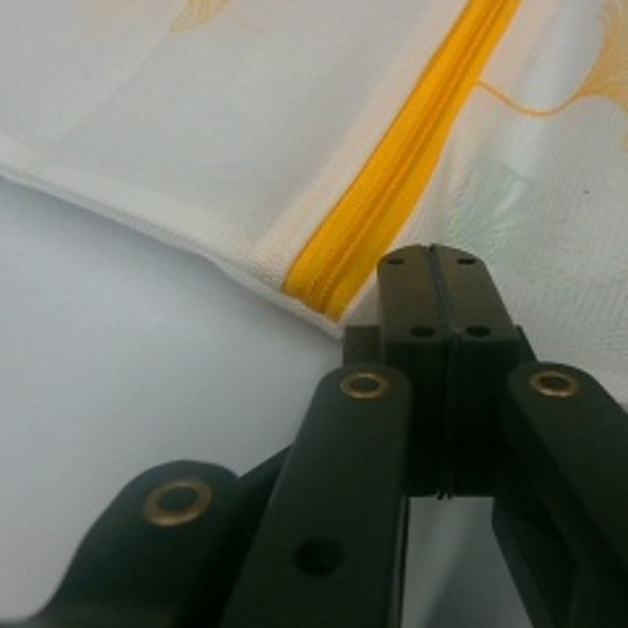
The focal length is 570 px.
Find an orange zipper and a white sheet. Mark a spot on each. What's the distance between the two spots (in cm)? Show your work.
Orange zipper: pixel (399, 163), depth ~ 12.6 cm
White sheet: pixel (32, 393), depth ~ 10.9 cm
Difference in the image plane ~ 8.6 cm
Depth difference = 12.6 - 10.9 = 1.7 cm
Distance = sqrt(difference in the image plane**2 + depth difference**2) = sqrt(8.6**2 + 1.7**2) = 8.8 cm
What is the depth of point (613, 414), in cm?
6.8
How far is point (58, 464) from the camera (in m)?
0.102
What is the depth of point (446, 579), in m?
0.093
